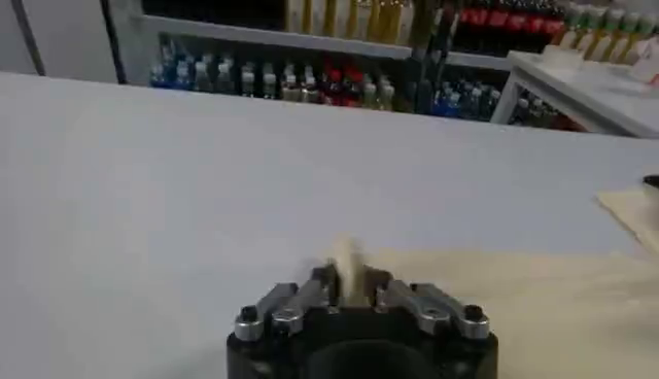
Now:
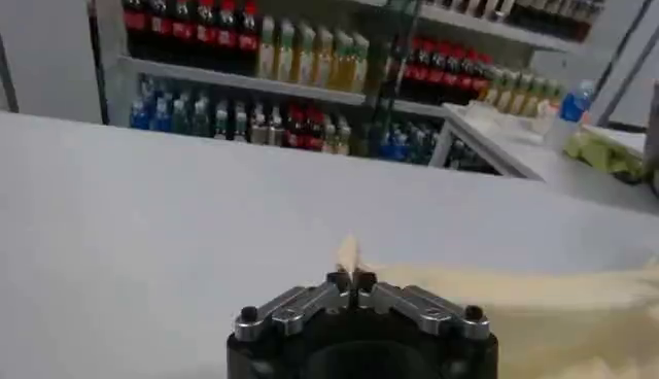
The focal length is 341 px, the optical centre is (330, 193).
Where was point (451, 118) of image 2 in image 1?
[521, 69]
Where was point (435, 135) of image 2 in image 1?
[493, 92]
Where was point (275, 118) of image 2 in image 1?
[308, 79]
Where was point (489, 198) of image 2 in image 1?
[606, 167]
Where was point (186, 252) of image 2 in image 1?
[171, 264]
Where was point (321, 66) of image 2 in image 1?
[360, 13]
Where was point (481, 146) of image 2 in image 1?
[561, 99]
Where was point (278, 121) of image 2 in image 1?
[311, 82]
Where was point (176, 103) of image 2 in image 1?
[198, 66]
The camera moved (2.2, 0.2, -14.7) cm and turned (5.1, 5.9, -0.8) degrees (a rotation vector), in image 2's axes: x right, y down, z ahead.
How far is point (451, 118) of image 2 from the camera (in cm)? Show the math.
Match in image 1: (521, 69)
Lens distortion: small
With the camera's turn undone = (521, 69) rotated by (-5.1, -5.9, 0.8) degrees = (474, 110)
Parallax in x = 474 − 451 = 23 px
Pixels from centre = 474 − 330 = 144 px
Depth = (focal length × move right − pixels from centre × move ahead) / parallax = (341 × 2.2 − 144 × (-14.7)) / 23 = (750.2 − (-2116.8)) / 23 = 2867 / 23 = 124.7 cm
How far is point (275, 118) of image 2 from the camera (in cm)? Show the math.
Match in image 1: (308, 79)
Lens distortion: small
With the camera's turn undone = (308, 79) rotated by (-5.1, -5.9, 0.8) degrees = (275, 110)
Parallax in y = 110 − 118 = -8 px, too small to triangulate
Estimated depth ≈ 136.9 cm
